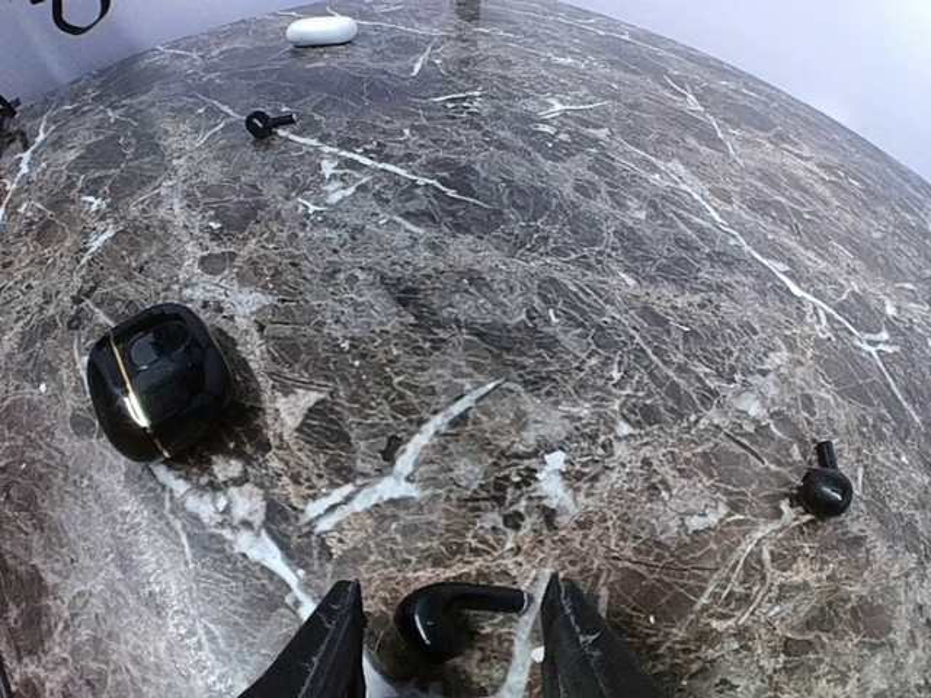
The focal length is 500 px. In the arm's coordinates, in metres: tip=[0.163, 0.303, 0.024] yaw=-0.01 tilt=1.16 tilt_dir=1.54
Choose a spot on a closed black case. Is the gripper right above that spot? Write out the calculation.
Closed black case: pixel (157, 378)
Going straight down, the gripper lands at: (451, 612)
Gap right in the picture ≈ -0.083 m
Gap up in the picture ≈ 0.052 m
Picture right, in the arm's axes = (cos(yaw), sin(yaw)) = (cos(-0.01), sin(-0.01)) = (1.000, -0.010)
Picture up, in the arm's axes = (-sin(yaw), cos(yaw)) = (0.010, 1.000)
Move = gap right × picture right + gap up × picture up = -0.083 × (1.000, -0.010) + 0.052 × (0.010, 1.000) = (-0.082, 0.053) m
Goal = tip + move = (0.163, 0.303) + (-0.082, 0.053) = (0.081, 0.356) m
Length of the move = √((-0.082)² + 0.053²) = 0.098 m
Lined up (within 0.02 m)? 0.098 ≥ 0.02, so no
